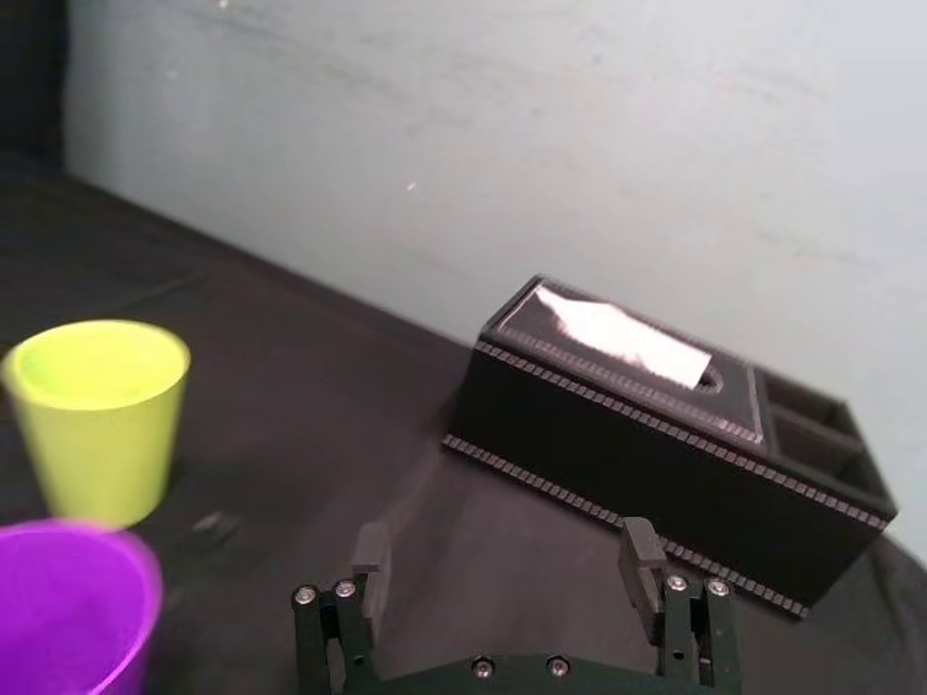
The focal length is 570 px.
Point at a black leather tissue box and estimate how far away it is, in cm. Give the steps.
Location: (623, 416)
Endpoints: (476, 341), (876, 537)
Size in the image = √((876 - 476)² + (537 - 341)²) = 445 px
True size ≈ 23.7 cm
Distance = focal length · true size / size in the image = 570 · 23.7 / 445 = 30.4 cm
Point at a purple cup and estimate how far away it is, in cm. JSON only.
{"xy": [78, 585], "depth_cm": 18.0}
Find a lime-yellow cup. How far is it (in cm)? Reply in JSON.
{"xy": [94, 387], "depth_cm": 27.0}
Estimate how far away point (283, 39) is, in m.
0.739
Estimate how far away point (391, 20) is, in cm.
68.1
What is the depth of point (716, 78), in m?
0.583
